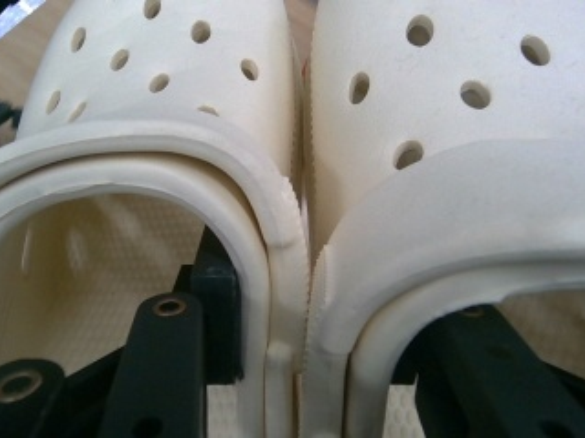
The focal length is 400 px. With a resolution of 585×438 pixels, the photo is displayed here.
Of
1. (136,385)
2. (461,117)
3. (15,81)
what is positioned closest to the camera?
(136,385)

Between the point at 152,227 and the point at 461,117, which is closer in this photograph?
the point at 461,117

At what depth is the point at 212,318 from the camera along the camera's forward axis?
78 millimetres

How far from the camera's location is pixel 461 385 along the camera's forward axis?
2.33 inches

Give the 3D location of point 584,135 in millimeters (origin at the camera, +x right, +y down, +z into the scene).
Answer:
(55, -16, 80)

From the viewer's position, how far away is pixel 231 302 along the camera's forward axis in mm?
78

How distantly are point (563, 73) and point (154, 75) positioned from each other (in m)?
0.090

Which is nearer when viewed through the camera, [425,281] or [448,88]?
[425,281]

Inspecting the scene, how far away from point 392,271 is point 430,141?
3.3cm

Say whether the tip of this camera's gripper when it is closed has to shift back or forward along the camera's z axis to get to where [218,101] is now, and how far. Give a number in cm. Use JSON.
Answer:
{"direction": "back", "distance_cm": 2.2}

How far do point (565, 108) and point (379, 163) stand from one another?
0.037m

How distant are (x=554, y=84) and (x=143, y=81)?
0.296 feet

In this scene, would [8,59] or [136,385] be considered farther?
[8,59]

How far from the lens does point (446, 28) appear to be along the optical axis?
9.6cm

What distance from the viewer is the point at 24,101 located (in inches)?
15.52

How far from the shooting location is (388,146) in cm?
8.7

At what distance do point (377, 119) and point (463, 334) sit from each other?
0.049 metres

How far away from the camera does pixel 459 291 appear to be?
0.214 feet

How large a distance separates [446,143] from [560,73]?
0.030 meters

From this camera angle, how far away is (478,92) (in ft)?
0.292

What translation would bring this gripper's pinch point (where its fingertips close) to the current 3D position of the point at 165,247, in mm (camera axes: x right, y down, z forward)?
(-54, 6, 56)

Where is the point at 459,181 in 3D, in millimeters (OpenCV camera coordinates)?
(28, -6, 69)

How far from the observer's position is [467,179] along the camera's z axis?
0.224 ft

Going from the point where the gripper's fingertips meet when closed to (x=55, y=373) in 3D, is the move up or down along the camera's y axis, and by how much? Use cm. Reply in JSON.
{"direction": "down", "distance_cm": 1.7}

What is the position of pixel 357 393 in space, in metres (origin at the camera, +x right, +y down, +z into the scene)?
(0.011, 0.031, 0.072)

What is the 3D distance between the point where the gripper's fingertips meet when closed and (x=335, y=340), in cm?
4.7

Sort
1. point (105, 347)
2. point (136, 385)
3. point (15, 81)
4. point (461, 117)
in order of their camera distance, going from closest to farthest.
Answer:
point (136, 385) < point (461, 117) < point (105, 347) < point (15, 81)
